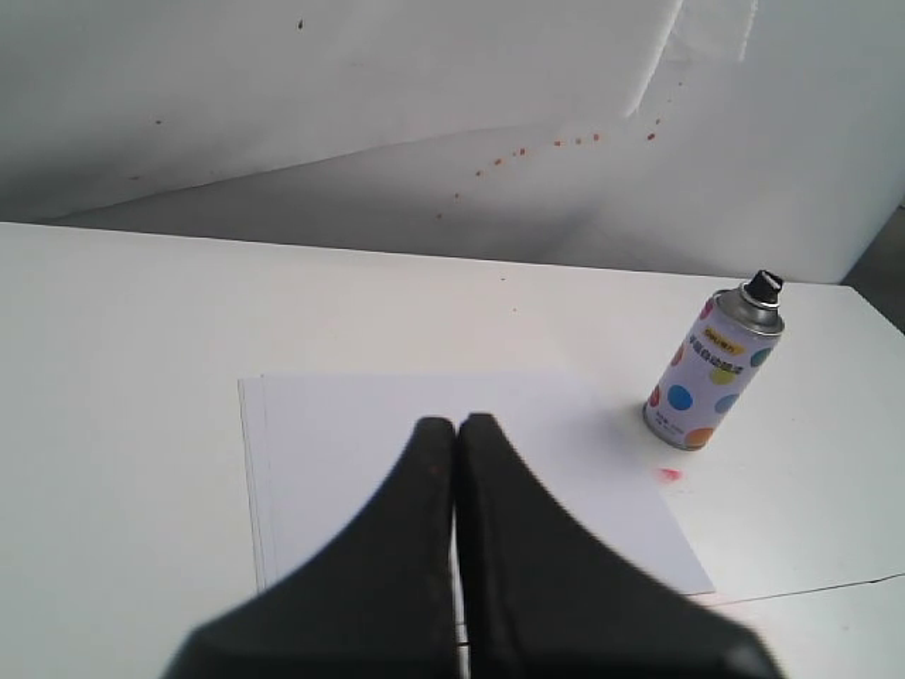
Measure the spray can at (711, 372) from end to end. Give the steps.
True span ~ 16.7 cm
Opposite edges: (669, 443), (770, 273)
Span in pixels = sqrt((770 - 669)**2 + (443 - 273)**2) = 198 px
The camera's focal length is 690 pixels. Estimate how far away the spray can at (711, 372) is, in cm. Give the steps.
Distance = focal length * true span / span in pixels = 690 * 16.7 / 198 = 58.2 cm
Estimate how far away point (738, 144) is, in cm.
82.4
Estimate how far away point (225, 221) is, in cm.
75.8
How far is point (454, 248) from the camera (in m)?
0.856
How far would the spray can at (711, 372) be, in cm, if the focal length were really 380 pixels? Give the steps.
Distance = focal length * true span / span in pixels = 380 * 16.7 / 198 = 32.1 cm
